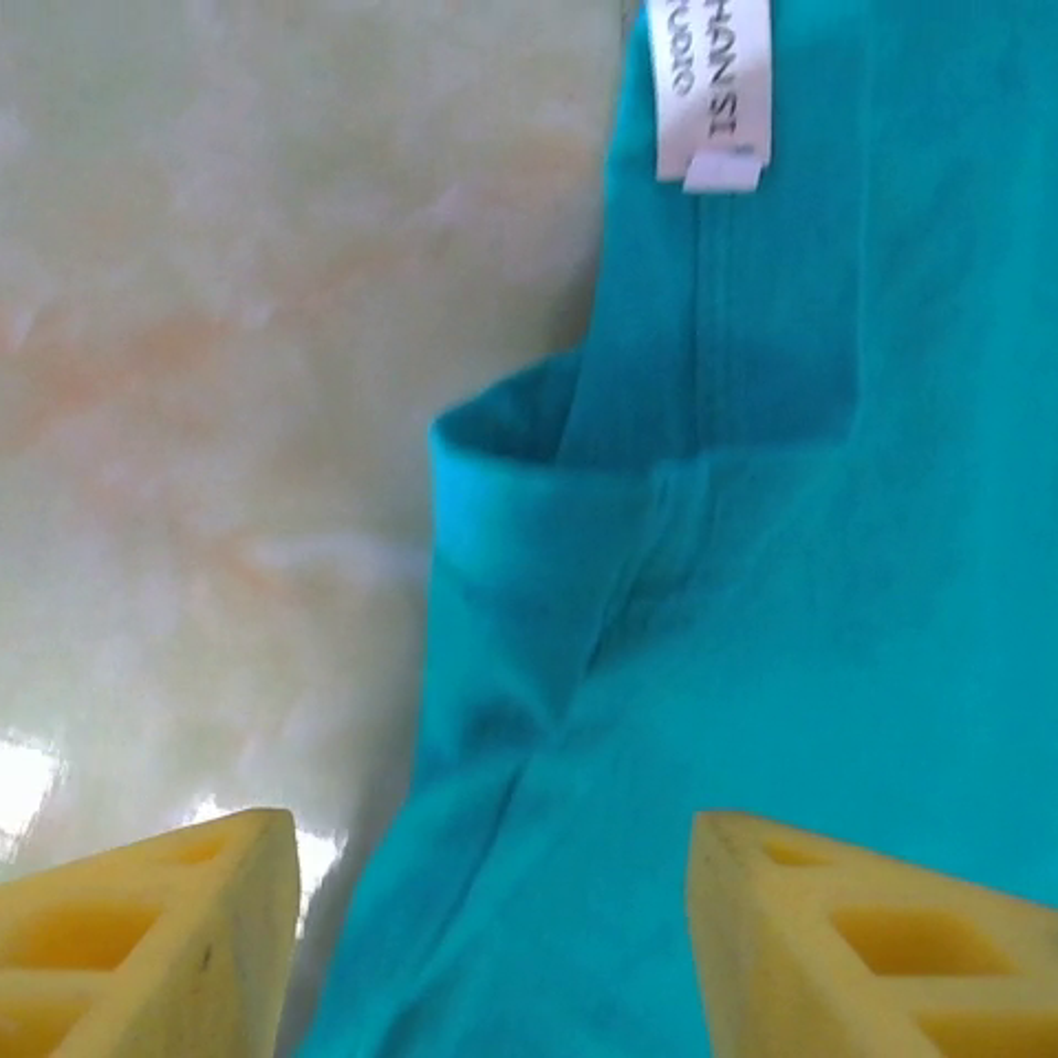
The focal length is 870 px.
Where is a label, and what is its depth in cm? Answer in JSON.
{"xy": [713, 100], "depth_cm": 12.8}
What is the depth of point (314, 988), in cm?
14.1
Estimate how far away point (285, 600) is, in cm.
13.1
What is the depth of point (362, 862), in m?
0.139
